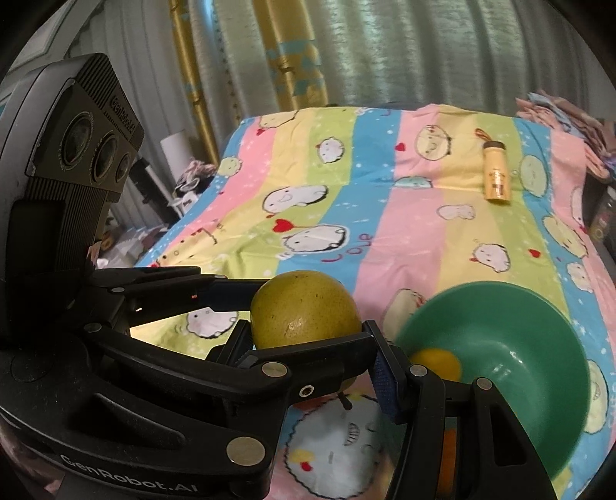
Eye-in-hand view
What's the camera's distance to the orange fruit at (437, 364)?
roughly 163 millimetres
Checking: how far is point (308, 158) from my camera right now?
roughly 626 millimetres
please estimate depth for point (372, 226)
roughly 399 millimetres
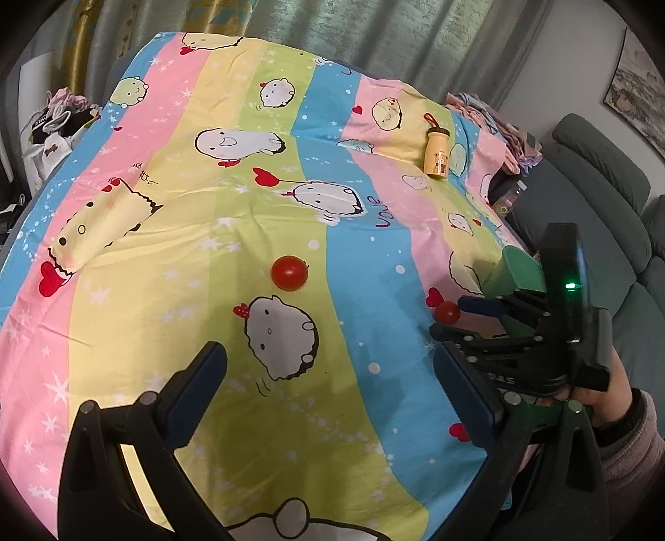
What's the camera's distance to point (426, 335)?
roughly 251 millimetres
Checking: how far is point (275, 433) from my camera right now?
roughly 129 millimetres
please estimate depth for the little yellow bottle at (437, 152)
roughly 577 millimetres
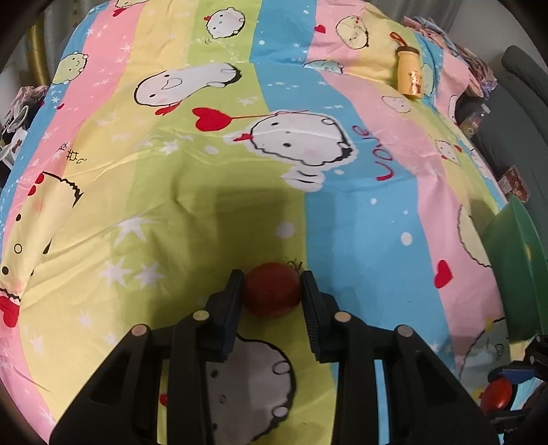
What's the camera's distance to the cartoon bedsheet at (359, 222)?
roughly 144 millimetres
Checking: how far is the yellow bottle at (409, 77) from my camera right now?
roughly 327 millimetres
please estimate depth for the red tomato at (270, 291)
roughly 102 millimetres
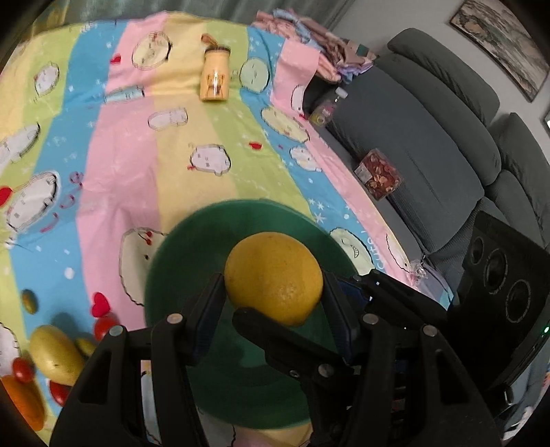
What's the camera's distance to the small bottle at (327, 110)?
roughly 598 millimetres
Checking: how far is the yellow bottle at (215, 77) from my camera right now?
roughly 371 millimetres
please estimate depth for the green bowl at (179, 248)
roughly 162 millimetres
